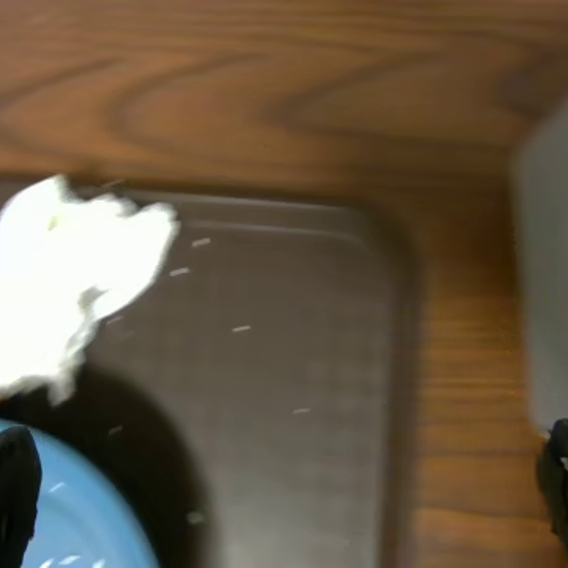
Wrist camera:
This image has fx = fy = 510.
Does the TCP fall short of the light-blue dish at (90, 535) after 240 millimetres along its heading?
no
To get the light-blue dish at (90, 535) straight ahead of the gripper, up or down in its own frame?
Go down.
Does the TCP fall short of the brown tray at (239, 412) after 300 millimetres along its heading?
no
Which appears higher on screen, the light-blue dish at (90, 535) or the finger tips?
The finger tips are higher in the shot.
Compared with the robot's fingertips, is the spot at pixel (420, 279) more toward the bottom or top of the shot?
The spot at pixel (420, 279) is closer to the top edge than the robot's fingertips.
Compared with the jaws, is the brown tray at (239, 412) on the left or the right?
Left, no doubt.
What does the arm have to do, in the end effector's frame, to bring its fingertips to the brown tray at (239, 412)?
Go 24 millimetres left, 110 millimetres down and 153 millimetres forward.
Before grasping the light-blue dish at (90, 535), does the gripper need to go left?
yes
